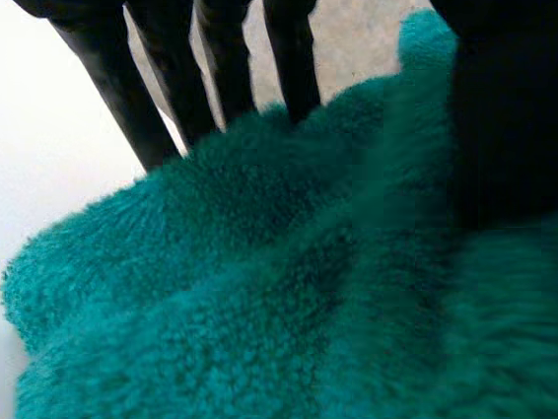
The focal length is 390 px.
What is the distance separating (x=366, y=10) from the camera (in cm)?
43.8

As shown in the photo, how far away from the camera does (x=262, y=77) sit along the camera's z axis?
472 millimetres

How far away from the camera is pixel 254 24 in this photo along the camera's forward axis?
0.461 metres

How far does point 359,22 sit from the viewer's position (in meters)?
0.442

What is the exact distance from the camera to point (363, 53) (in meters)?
0.448

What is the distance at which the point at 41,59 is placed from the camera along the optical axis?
49.9 cm

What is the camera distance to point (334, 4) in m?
0.442
